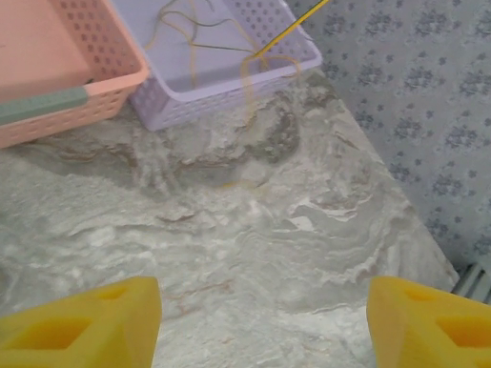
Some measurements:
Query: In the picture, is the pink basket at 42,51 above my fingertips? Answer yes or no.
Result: Yes
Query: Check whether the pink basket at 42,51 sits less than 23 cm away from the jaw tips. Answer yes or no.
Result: No
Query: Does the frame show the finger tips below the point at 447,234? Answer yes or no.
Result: Yes
